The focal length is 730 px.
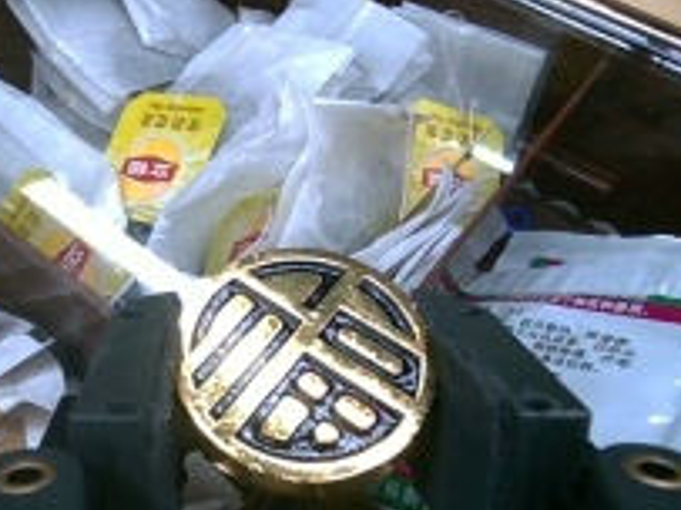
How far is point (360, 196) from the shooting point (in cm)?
16.3

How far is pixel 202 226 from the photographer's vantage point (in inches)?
5.46

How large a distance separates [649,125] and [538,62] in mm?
30

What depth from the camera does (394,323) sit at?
90mm

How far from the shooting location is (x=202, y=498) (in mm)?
107

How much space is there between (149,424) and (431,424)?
3.6 cm

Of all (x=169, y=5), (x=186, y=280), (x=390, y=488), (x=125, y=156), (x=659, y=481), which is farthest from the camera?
(x=169, y=5)

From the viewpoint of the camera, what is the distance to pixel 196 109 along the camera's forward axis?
162 mm

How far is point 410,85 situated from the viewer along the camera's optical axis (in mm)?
186

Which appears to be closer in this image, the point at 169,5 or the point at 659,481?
the point at 659,481

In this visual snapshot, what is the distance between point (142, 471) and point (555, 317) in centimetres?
11.4

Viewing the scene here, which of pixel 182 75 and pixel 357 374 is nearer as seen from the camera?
pixel 357 374

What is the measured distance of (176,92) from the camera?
0.572ft

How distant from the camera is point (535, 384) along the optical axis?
3.00 inches

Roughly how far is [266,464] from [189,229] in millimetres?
69

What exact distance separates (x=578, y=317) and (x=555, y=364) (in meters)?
0.014

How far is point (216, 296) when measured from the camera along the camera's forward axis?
9.0 centimetres

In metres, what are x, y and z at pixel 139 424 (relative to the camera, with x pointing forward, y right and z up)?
(0.066, -0.019, -0.016)

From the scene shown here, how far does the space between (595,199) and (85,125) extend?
0.132 m

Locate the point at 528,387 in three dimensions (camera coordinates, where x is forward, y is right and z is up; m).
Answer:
(0.075, 0.018, -0.013)

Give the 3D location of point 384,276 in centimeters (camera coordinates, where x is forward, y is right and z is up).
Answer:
(9.3, 0.5, -0.3)

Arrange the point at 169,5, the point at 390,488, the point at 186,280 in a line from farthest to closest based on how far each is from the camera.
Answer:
1. the point at 169,5
2. the point at 186,280
3. the point at 390,488

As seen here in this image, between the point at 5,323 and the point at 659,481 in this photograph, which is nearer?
the point at 659,481
